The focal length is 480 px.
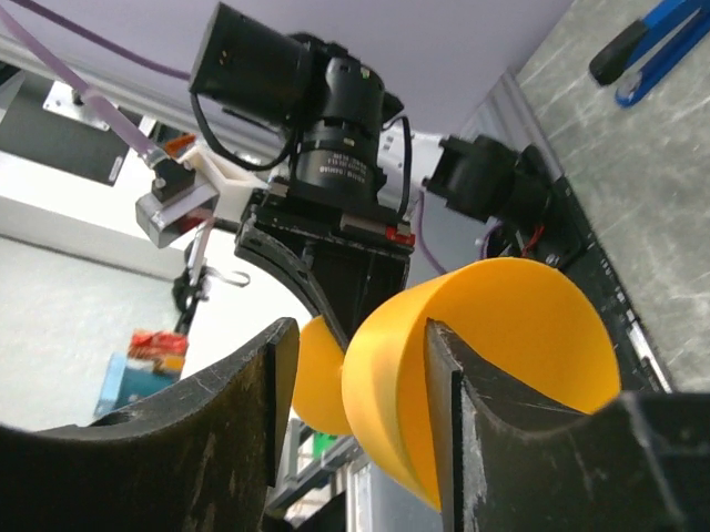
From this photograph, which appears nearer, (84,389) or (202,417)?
(202,417)

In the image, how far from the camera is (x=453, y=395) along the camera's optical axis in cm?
8.0

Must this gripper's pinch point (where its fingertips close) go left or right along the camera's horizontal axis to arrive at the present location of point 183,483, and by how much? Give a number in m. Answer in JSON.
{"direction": "left", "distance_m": 0.023}

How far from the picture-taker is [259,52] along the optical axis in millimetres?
287

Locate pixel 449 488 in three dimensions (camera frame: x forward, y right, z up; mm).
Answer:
(87, 17, -41)

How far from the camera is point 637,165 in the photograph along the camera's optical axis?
465 mm

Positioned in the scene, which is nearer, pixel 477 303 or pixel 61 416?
pixel 477 303

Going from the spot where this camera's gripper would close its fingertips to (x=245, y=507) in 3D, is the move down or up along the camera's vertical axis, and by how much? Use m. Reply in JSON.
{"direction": "down", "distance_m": 0.024}

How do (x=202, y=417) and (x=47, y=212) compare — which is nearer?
(x=202, y=417)

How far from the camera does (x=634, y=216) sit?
451 mm

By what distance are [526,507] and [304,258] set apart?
23.3 centimetres

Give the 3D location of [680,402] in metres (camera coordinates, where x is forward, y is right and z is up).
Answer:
(0.032, 0.022, -0.009)

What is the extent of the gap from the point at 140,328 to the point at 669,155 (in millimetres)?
3209

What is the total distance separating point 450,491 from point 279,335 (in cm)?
5.4

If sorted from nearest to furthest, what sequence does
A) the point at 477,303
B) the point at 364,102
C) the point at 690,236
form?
1. the point at 477,303
2. the point at 364,102
3. the point at 690,236

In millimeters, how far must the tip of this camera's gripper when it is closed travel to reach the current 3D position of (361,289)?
142

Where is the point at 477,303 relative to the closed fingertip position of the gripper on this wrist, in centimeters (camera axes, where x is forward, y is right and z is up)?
(0.1, 3.7, 0.6)

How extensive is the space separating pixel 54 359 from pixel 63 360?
4.5 cm

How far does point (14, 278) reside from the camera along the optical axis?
3.064 m

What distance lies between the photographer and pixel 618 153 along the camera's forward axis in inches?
19.38

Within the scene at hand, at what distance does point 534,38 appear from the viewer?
701 mm

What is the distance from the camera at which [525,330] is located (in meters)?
0.157

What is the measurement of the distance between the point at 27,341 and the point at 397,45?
3023mm

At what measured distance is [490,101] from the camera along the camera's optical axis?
2.492 feet

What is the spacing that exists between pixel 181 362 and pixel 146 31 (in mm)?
2446

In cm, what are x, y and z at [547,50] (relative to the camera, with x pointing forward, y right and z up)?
(66.8, 27.5, 30.8)

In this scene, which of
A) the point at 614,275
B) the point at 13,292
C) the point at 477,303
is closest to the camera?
the point at 477,303
